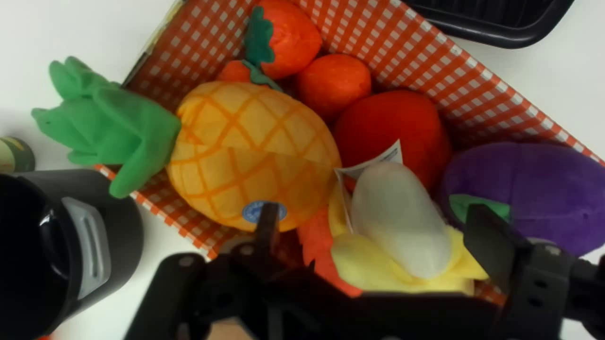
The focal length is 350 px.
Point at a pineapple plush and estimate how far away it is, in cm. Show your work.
Location: (255, 151)
Endpoints: (58, 106), (335, 179)
Size in the image = sqrt((335 - 58)**2 + (179 - 106)**2) = 286 px
True size ~ 14.4 cm
Depth = focal length * true size / size in the image = 350 * 14.4 / 286 = 17.6 cm
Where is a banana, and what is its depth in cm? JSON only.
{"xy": [397, 222], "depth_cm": 16.4}
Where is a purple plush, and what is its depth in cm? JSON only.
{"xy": [524, 188], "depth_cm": 17.4}
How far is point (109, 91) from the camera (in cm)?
16.8
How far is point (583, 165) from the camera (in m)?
0.175
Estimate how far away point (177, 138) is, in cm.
18.4
